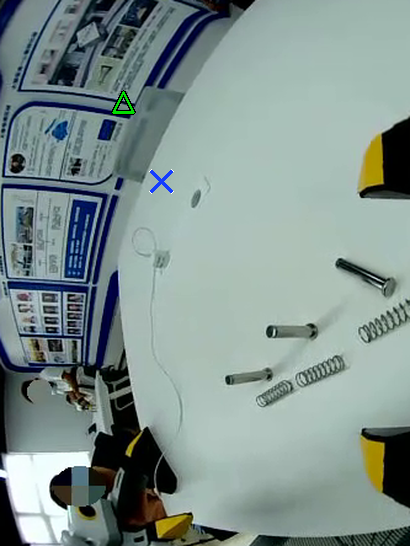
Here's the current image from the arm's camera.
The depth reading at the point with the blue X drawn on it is 78.8 centimetres.
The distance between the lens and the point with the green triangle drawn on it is 164.3 centimetres.
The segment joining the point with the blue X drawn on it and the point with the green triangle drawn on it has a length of 145.5 centimetres.
